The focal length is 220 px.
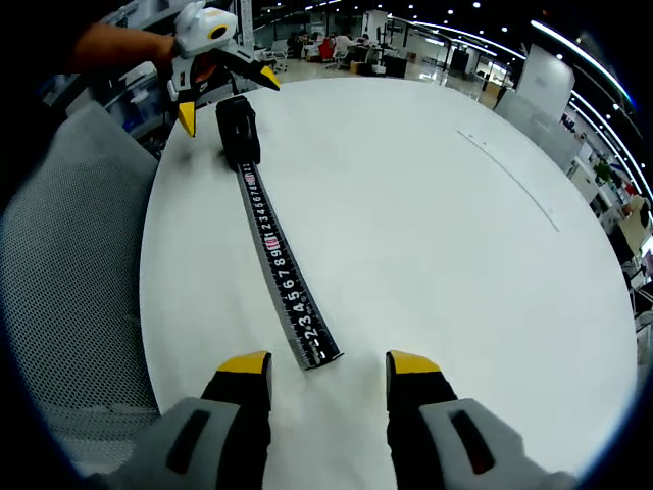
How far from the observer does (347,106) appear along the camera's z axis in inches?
14.57

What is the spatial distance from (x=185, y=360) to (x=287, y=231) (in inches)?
5.68

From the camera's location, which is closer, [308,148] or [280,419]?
[280,419]

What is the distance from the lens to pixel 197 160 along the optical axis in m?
0.265

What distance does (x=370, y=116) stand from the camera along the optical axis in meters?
0.343

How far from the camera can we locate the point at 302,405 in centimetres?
11.7

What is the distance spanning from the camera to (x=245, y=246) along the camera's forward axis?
7.19 inches

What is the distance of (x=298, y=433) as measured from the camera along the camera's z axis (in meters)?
0.105

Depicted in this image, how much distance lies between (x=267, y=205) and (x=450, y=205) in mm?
202

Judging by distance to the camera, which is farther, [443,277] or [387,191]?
[387,191]

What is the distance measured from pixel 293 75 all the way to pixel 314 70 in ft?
1.676

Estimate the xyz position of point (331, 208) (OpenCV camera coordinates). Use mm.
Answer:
(2, -42, 208)

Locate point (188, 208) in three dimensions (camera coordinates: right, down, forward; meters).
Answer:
(-0.164, -0.050, 0.209)

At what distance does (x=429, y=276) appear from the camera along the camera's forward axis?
0.563 feet

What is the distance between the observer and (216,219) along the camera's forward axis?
0.199 meters

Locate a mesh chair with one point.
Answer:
(72, 256)

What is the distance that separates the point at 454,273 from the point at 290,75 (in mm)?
4403

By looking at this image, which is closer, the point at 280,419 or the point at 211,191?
the point at 280,419
